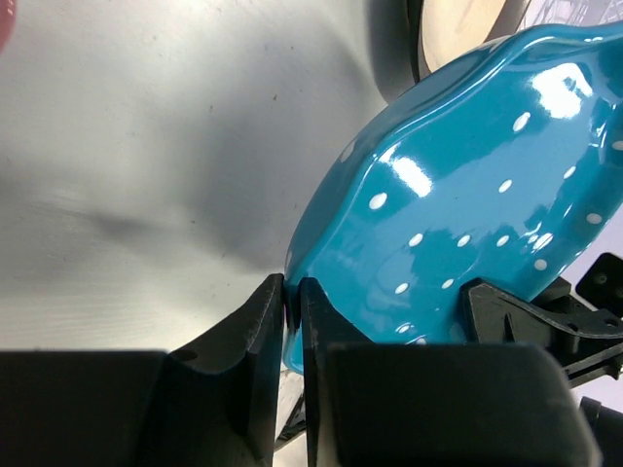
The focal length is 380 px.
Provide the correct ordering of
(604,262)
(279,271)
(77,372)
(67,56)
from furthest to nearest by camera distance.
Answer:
1. (604,262)
2. (279,271)
3. (67,56)
4. (77,372)

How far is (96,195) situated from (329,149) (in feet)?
0.490

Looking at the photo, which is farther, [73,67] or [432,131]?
[432,131]

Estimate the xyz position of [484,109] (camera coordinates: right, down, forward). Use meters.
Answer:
(0.066, -0.049, 0.142)

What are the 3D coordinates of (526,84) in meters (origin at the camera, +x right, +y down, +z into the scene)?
(0.082, -0.059, 0.142)

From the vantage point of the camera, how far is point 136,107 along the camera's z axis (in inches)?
5.32

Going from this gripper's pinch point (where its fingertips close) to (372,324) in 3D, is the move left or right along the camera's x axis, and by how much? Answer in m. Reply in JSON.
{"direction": "right", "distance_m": 0.038}

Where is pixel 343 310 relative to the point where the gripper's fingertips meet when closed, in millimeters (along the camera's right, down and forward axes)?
(22, 16, 25)

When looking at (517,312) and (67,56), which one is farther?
(517,312)

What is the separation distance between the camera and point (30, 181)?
0.391ft

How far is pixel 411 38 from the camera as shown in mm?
219

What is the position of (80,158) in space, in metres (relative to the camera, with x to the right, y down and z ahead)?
(-0.077, -0.028, 0.128)

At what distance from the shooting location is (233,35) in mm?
153

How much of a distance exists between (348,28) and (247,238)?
0.425 feet

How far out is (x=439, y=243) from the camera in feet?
0.601

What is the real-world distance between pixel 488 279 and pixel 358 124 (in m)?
0.132

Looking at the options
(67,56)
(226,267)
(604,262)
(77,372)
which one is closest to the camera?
(77,372)

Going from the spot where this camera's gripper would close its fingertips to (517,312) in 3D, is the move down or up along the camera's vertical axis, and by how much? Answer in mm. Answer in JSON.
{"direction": "down", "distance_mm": 27}

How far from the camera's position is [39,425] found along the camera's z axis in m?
0.030

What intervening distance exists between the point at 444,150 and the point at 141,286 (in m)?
0.145

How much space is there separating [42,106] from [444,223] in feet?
0.523

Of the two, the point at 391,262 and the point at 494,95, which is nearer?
the point at 494,95

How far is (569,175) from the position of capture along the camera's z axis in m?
0.191

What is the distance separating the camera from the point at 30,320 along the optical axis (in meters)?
0.140

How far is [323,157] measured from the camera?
0.247m

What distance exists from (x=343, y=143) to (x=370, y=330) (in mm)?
129

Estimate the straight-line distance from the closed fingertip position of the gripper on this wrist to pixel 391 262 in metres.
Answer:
0.050
